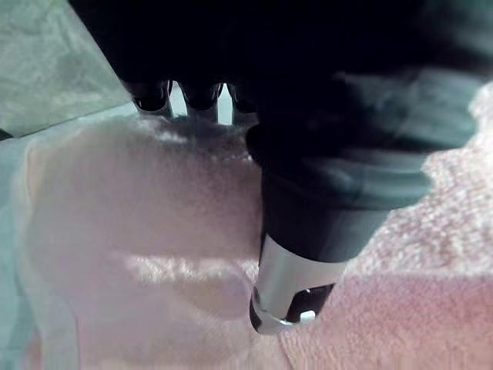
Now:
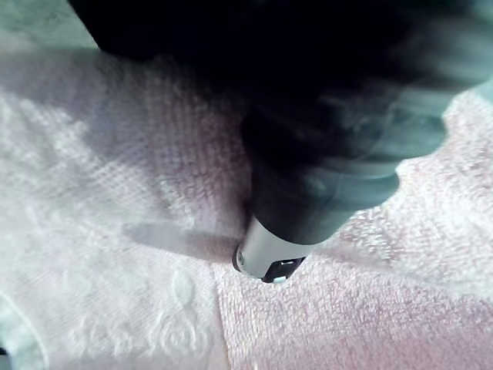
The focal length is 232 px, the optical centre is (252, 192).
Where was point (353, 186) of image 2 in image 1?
on the gripper
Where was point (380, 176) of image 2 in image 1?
on the gripper
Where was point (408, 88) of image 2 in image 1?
on the gripper
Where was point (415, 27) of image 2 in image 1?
on the gripper
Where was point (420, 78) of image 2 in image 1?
on the gripper
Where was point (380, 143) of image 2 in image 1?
on the gripper
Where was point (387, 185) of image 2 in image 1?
on the gripper
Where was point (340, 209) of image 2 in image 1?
on the gripper
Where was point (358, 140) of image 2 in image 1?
on the gripper
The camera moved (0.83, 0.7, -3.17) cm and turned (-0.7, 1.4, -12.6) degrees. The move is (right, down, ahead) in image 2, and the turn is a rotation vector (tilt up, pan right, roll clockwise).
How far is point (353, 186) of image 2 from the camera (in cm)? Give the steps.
In image 1: it moves with the camera, so can't triangulate
Estimated depth ≈ 6.2 cm
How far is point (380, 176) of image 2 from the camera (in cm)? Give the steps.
In image 1: it moves with the camera, so can't triangulate
Estimated depth ≈ 6.5 cm
